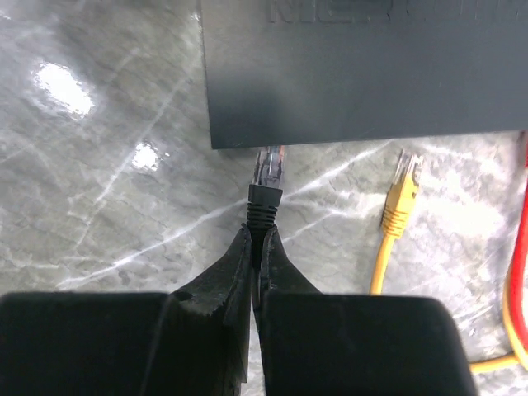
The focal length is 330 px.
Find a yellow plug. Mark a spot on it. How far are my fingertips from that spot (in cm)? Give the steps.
Where the fingertips would meet: pixel (258, 236), depth ≈ 14.9 cm
Yellow plug: pixel (398, 205), depth ≈ 15.7 cm
Forward = object depth − fingertip depth = 15.7 − 14.9 = 0.8 cm
Right of the fingertips ≈ 6.8 cm
Down from the fingertips ≈ -1.4 cm
Straight-line distance = √(forward² + right² + down²) = √(0.8² + 6.8² + (-1.4)²) = 7.0 cm
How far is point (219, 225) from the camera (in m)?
0.162
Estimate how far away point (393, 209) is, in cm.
16.1
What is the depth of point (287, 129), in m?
0.144
